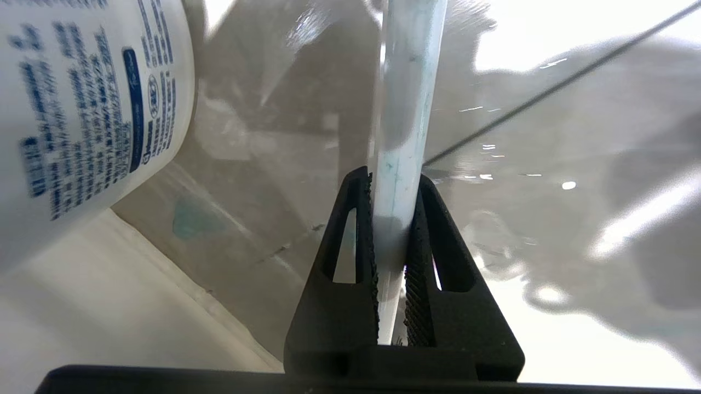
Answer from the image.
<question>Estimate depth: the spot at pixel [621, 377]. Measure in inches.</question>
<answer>It's roughly 8.0 in from the lens.</answer>
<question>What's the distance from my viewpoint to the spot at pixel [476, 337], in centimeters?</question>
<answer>That's 7.1 cm.</answer>
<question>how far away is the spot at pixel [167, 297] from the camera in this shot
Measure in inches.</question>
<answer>The spot at pixel [167, 297] sits about 6.6 in away.</answer>
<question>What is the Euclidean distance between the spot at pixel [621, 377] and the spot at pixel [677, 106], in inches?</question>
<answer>Somewhere around 6.4 in.</answer>
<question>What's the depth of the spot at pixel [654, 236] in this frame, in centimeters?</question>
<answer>Looks like 15.9 cm.</answer>
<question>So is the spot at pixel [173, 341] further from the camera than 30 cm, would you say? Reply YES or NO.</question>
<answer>NO</answer>
